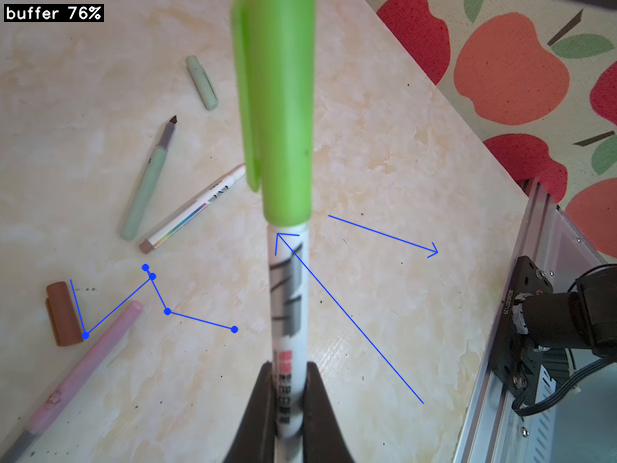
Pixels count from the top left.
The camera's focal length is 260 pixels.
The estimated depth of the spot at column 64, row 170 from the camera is 19.3 centimeters.
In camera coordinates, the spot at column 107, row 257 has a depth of 19.1 centimeters.
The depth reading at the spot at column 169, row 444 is 17.8 centimeters.
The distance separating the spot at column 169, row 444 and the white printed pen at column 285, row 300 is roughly 19.3 centimeters.
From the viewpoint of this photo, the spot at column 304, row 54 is 4.3 centimeters away.
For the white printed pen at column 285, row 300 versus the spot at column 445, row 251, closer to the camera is the white printed pen at column 285, row 300.
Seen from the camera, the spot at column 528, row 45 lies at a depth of 45.6 centimeters.
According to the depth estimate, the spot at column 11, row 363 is 15.1 centimeters from the camera.
